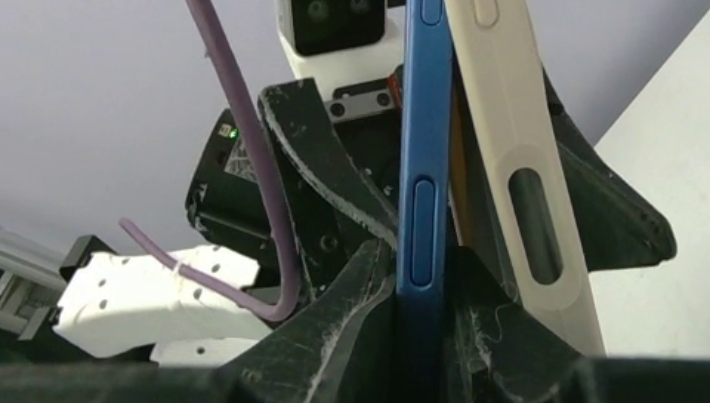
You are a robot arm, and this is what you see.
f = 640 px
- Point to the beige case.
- [503, 131]
